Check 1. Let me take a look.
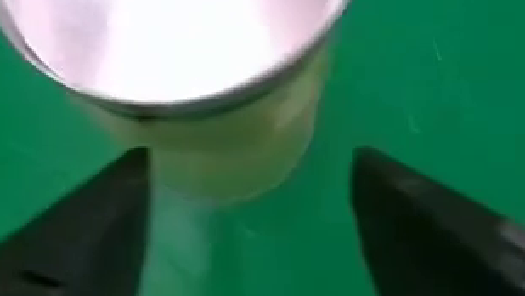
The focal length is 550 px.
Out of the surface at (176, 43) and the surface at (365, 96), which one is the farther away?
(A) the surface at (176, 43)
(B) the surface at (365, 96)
(B) the surface at (365, 96)
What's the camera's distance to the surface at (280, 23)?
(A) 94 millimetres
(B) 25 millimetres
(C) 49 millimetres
(A) 94 millimetres
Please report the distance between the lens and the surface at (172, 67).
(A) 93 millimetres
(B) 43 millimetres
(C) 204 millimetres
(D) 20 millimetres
(A) 93 millimetres
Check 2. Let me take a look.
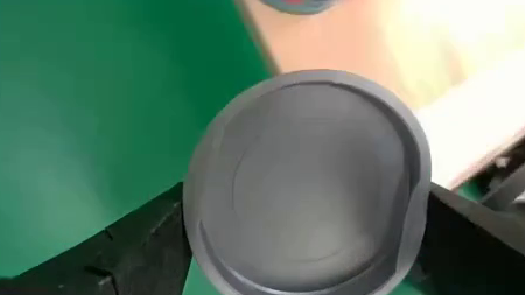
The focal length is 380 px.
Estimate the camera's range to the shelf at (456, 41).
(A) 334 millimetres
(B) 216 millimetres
(B) 216 millimetres
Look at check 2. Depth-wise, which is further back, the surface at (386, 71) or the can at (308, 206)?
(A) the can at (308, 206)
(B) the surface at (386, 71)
(B) the surface at (386, 71)
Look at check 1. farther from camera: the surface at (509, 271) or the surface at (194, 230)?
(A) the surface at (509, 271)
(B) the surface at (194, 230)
(B) the surface at (194, 230)
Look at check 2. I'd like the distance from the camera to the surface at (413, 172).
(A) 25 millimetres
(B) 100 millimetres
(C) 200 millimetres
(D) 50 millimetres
(B) 100 millimetres
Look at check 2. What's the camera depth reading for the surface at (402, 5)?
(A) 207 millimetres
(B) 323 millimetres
(A) 207 millimetres
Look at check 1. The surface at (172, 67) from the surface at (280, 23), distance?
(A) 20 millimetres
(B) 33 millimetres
(A) 20 millimetres
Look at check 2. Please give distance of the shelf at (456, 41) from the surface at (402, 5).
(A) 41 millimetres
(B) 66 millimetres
(A) 41 millimetres
